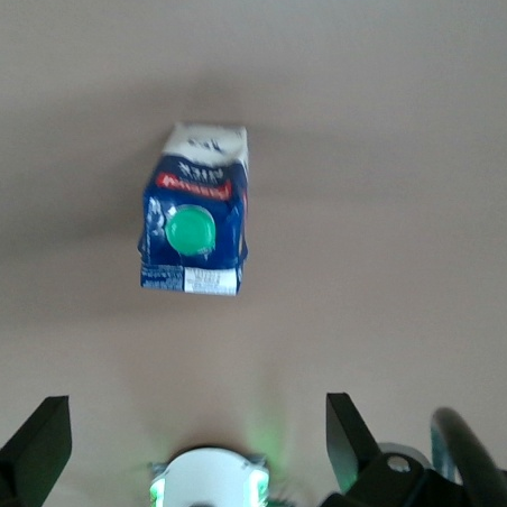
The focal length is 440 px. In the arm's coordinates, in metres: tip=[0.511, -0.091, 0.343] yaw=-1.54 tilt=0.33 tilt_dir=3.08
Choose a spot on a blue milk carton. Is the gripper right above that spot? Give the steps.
Blue milk carton: pixel (193, 246)
Spot straight below the gripper: (215, 240)
Offset right in the picture ≈ -0.015 m
Offset up in the picture ≈ -0.005 m
Picture right, in the arm's axes = (cos(yaw), sin(yaw)) = (cos(-1.54), sin(-1.54)) = (0.031, -1.000)
Picture up, in the arm's axes = (-sin(yaw), cos(yaw)) = (1.000, 0.031)
Move = offset right * picture right + offset up * picture up = -0.015 * (0.031, -1.000) + (-0.005) * (1.000, 0.031) = (-0.005, 0.015) m
New position = tip + move = (0.511, -0.091) + (-0.005, 0.015) = (0.506, -0.076) m
Distance to move = sqrt((-0.005)^2 + 0.015^2) = 0.016 m
Lined up (within 0.02 m)? 0.016 < 0.02, so yes
